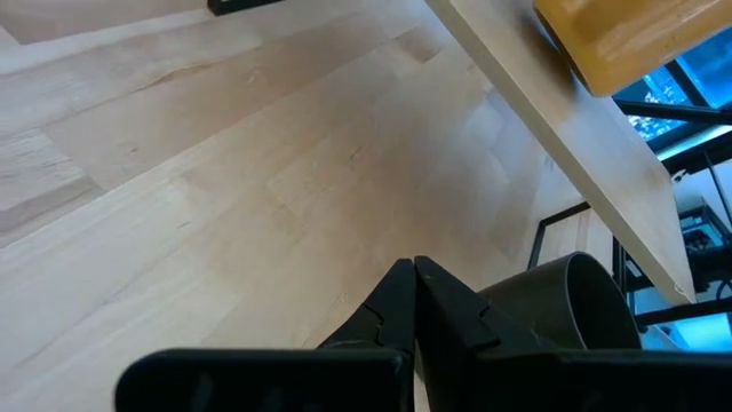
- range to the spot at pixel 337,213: 11.3 inches.
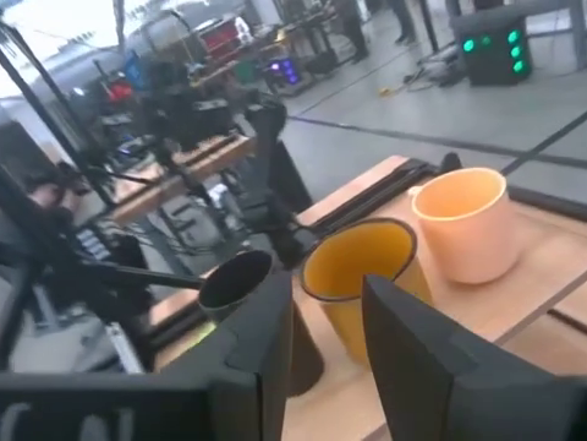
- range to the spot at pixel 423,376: 2.6 inches.
